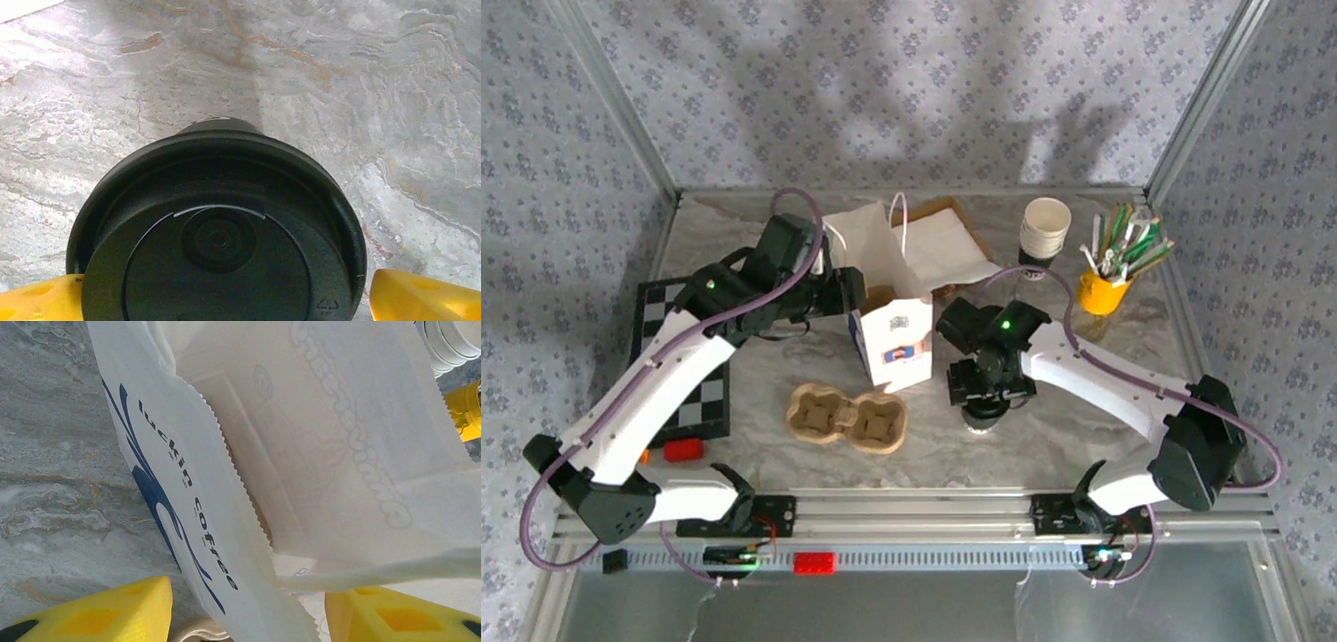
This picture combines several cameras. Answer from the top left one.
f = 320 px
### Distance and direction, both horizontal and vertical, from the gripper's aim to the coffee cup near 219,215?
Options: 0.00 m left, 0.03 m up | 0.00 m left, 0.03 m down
0.00 m left, 0.03 m up

